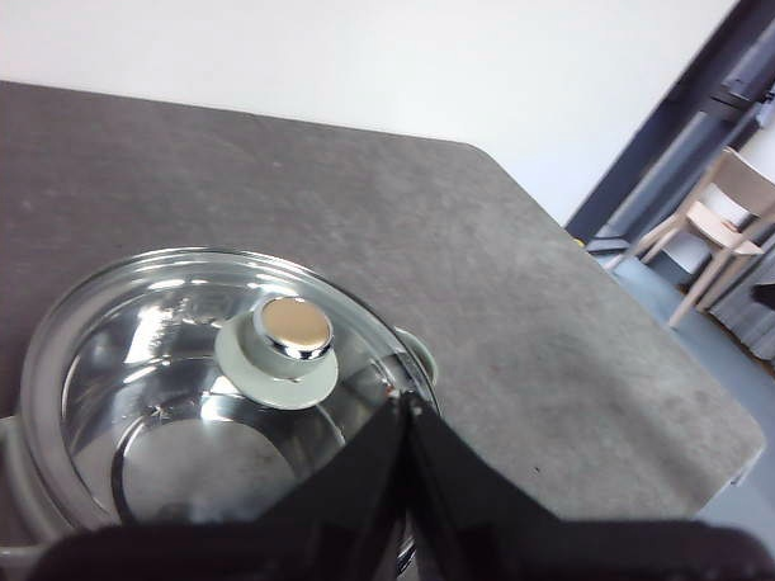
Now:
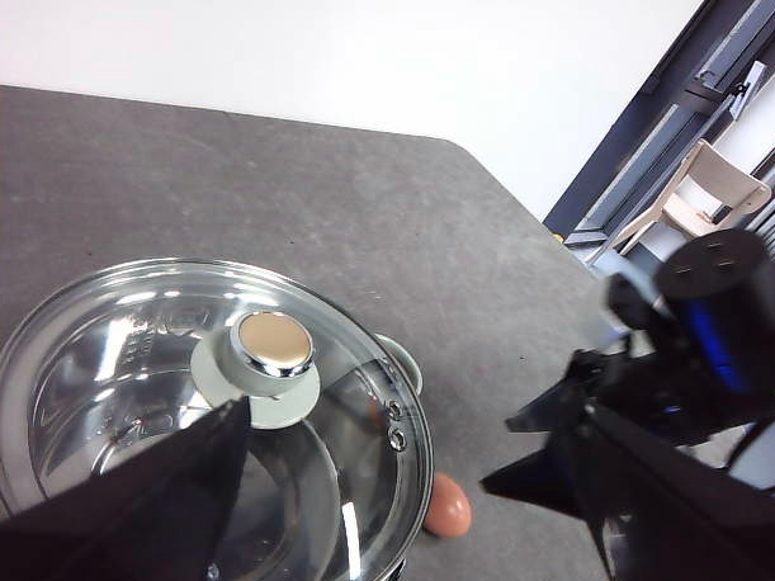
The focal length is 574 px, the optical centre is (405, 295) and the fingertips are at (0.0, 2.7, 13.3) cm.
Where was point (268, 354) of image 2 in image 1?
[289, 337]
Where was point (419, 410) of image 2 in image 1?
[435, 403]
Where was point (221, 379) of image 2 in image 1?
[244, 362]
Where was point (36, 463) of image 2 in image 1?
[67, 439]
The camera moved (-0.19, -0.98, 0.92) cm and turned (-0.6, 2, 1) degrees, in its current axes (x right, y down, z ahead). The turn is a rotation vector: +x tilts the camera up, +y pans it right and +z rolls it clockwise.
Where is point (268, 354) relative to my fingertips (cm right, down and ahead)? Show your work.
Match in image 1: (289, 337)
Lens distortion: small
Without the rotation = (289, 337) rotated by (0.6, -2, -1) degrees = (269, 333)
Disparity in y = 333 - 354 = -21 px
Pixels from centre = 333 - 295 = 38 px
Depth = (focal length · move down - pixels from centre · move ahead) / disparity = (574 · (-0.98) - 38 · 0.92) / (-21) = (-562.52 - 34.96) / (-21) = -597.48 / (-21) = 28.5 cm
Right of the camera = (x - centre x) · depth / focal length = (268 - 405) · 28.5 / 574 = -6.8 cm
Down from the camera = (y - centre y) · depth / focal length = (354 - 295) · 28.5 / 574 = 2.9 cm
From the fingertips = (right, down, depth) - fingertips = (-6.8, 2.9, 28.5) - (0.0, 2.7, 13.3) = (-6.8, 0.2, 15.2) cm
Would the fingertips close on that exact spot? no
